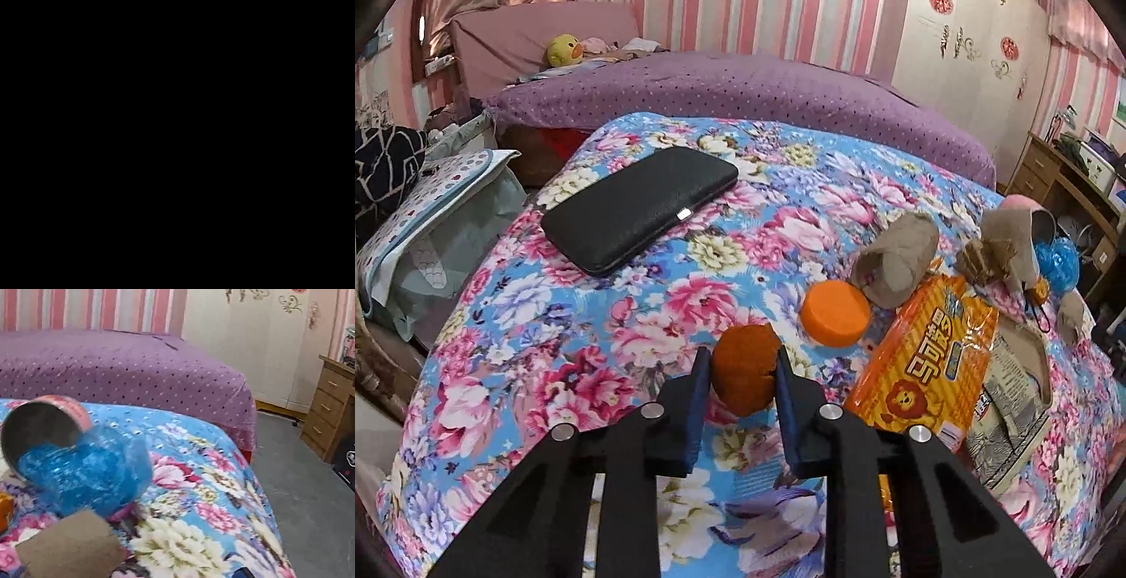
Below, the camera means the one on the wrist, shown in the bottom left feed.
A string stretched from the flattened cardboard tube at (73,562) to the tipped can at (43,427) would measure 11.5 cm.
Out of the tipped can at (43,427) and the flattened cardboard tube at (73,562), closest to the camera is the flattened cardboard tube.
Between point (307,441) and point (189,567), the lens is nearest to point (189,567).
